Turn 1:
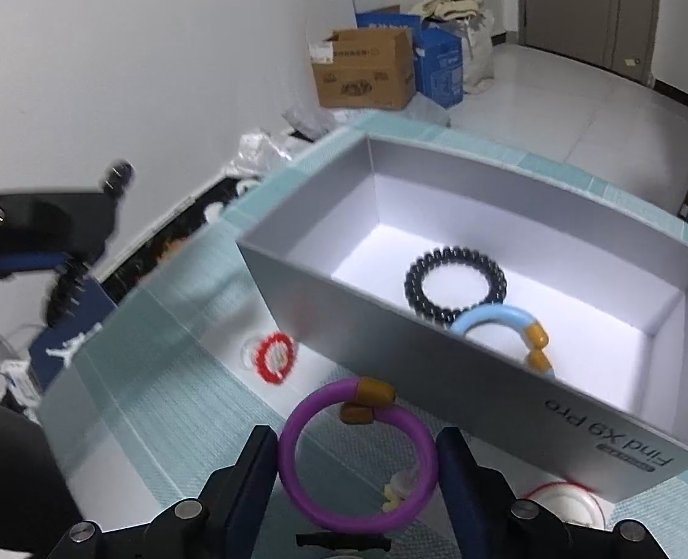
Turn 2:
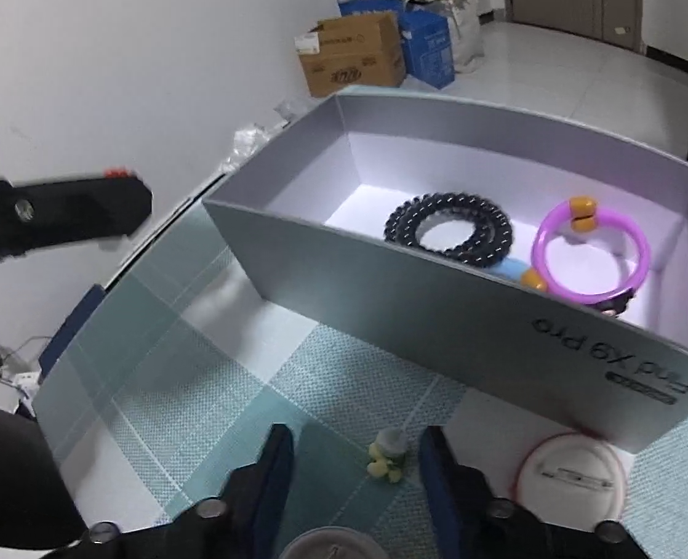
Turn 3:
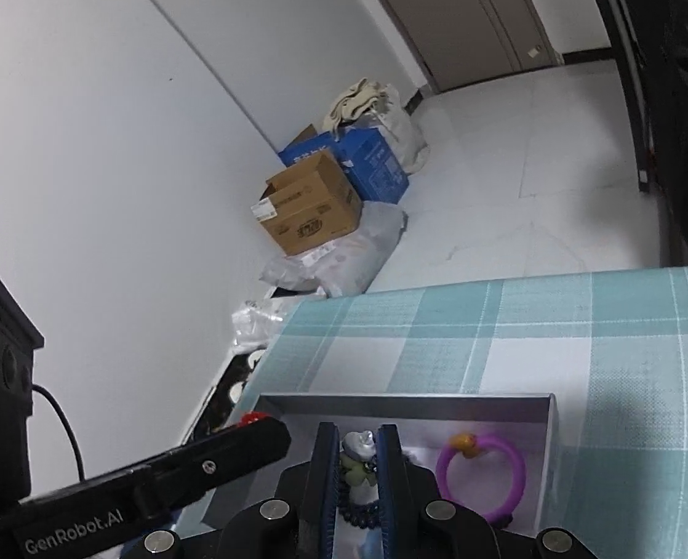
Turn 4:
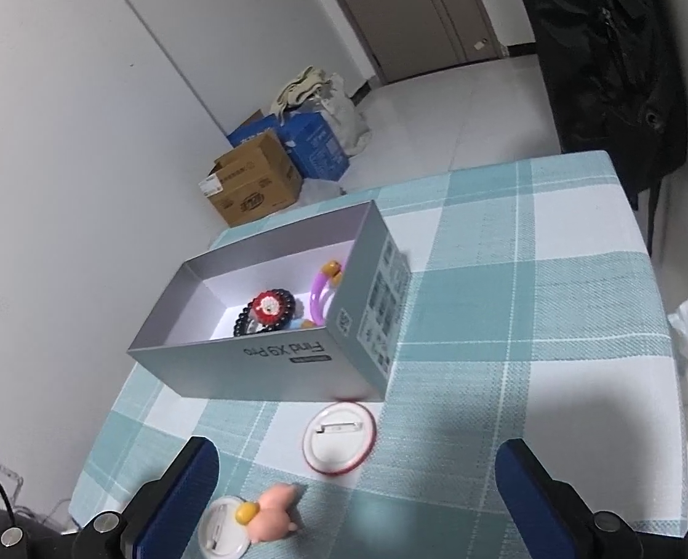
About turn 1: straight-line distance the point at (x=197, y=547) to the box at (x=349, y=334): 0.094 m
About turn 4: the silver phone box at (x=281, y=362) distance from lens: 0.181 m
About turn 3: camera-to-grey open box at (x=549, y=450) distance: 0.114 m
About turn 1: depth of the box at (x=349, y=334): 0.140 m
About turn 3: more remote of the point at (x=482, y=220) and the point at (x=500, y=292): the point at (x=482, y=220)
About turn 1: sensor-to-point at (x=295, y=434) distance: 0.111 m
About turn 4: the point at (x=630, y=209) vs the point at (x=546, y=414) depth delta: 0.053 m
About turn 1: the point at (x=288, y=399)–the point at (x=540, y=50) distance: 2.486 m
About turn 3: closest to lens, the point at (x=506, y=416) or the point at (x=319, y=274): the point at (x=506, y=416)
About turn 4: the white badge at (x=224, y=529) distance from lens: 0.166 m
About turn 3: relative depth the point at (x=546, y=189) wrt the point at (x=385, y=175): -0.321 m
